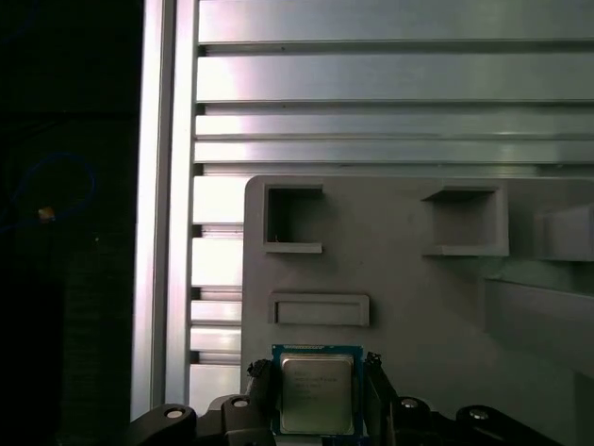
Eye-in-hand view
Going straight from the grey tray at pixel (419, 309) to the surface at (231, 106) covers eighteen centimetres.
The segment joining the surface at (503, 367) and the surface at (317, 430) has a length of fourteen centimetres.
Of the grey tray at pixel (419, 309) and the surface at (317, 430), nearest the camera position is the surface at (317, 430).
